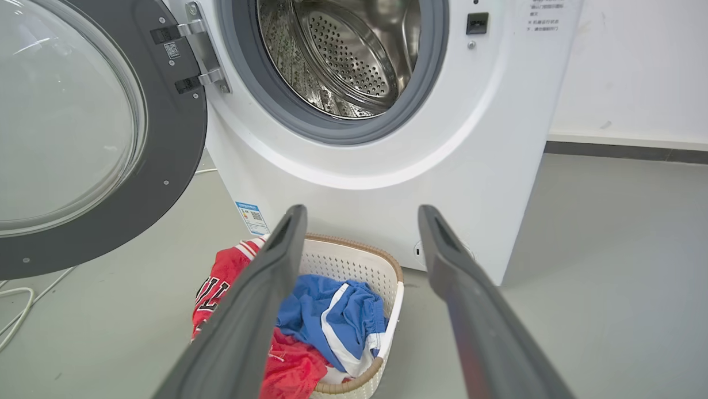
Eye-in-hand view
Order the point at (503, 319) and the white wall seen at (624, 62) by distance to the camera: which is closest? the point at (503, 319)
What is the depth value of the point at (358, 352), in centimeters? 44.8 centimeters
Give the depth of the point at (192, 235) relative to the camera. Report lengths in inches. 33.8 inches
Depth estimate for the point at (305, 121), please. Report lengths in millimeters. 500 millimeters
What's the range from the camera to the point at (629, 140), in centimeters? 80.4 centimeters
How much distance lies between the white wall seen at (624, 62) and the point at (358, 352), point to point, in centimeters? 96.2 centimeters
